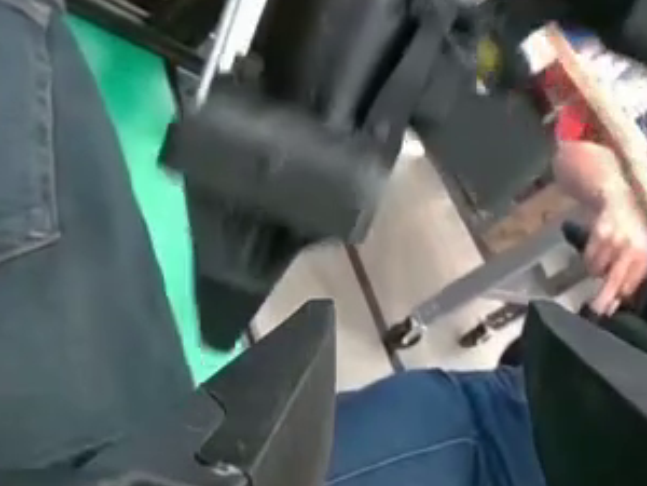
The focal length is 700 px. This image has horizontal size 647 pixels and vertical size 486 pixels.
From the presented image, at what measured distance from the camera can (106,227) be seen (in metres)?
0.347

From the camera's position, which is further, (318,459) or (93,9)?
(93,9)

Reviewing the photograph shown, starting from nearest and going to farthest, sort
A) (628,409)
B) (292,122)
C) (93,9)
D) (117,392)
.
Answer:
1. (628,409)
2. (292,122)
3. (117,392)
4. (93,9)

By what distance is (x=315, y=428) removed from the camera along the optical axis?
85mm

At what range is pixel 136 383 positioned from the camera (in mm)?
326

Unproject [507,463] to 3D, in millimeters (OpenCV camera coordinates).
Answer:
(214, 254, 813)

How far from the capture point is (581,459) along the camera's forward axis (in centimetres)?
8.2

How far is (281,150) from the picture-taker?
0.595 ft

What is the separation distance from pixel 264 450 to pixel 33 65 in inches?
12.93

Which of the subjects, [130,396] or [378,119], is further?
[130,396]

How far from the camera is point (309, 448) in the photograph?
8.2 cm

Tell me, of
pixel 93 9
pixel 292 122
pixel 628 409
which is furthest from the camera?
pixel 93 9

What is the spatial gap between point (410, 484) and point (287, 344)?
2.381ft

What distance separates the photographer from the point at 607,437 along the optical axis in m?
0.075

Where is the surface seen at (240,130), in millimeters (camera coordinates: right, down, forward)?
(-22, -30, 184)

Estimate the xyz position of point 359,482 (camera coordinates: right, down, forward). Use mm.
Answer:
(37, 247, 733)

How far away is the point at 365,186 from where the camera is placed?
0.185 m

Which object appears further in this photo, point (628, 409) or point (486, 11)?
point (486, 11)

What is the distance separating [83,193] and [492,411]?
0.640m

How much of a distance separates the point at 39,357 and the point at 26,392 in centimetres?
1.6

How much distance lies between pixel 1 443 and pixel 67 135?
0.154 meters

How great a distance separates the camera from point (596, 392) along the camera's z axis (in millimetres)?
77

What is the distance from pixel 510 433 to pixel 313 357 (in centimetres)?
80.5
